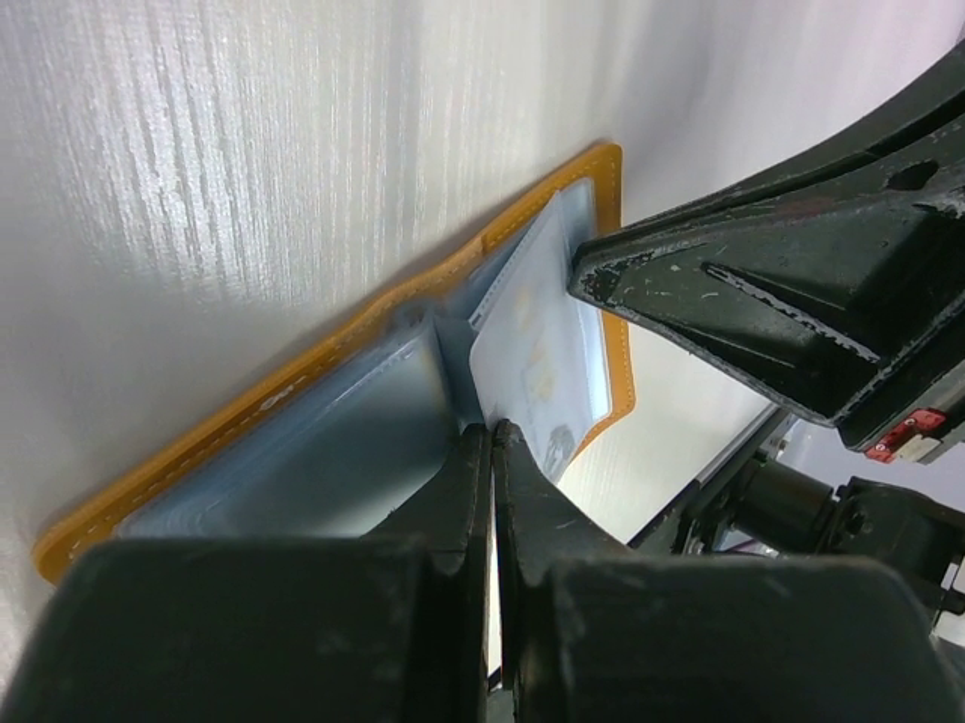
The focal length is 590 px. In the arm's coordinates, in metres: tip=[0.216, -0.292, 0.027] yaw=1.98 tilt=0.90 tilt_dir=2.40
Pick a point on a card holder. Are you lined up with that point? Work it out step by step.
Card holder: pixel (340, 436)
Where the gripper would land if lowered straight down: (454, 416)
Offset right in the picture ≈ -0.038 m
Offset up in the picture ≈ 0.020 m (measured in the arm's xy plane; from this camera angle, the point appears below the landing spot)
Picture right, in the arm's axes = (cos(yaw), sin(yaw)) = (cos(1.98), sin(1.98)) = (-0.398, 0.917)
Picture up, in the arm's axes = (-sin(yaw), cos(yaw)) = (-0.917, -0.398)
Move = offset right · picture right + offset up · picture up = -0.038 · (-0.398, 0.917) + 0.020 · (-0.917, -0.398) = (-0.003, -0.043) m
Target = tip + move = (0.216, -0.292) + (-0.003, -0.043) = (0.213, -0.335) m
Distance to move = √((-0.003)² + (-0.043)²) = 0.043 m
Lined up (within 0.02 m)? 0.043 ≥ 0.02, so no
